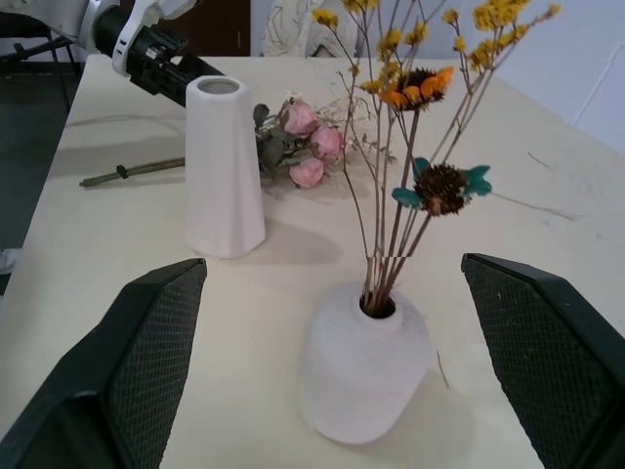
- What's the distance from my viewpoint to the spot at (506,262)?
- about 91 mm
- How far does the spot at (543,368) lie from the point of view of this shot?
- about 70 mm
- How far does the spot at (230,252) lie from the point of view of this shot?
- about 351 mm
- the camera and the spot at (119,158) less than 300 mm apart?
- nope
- Kindly provide the distance between the spot at (543,368) and the spot at (361,310).
- about 129 mm
- So how far is the spot at (506,262) from the spot at (119,158)?
- about 477 mm
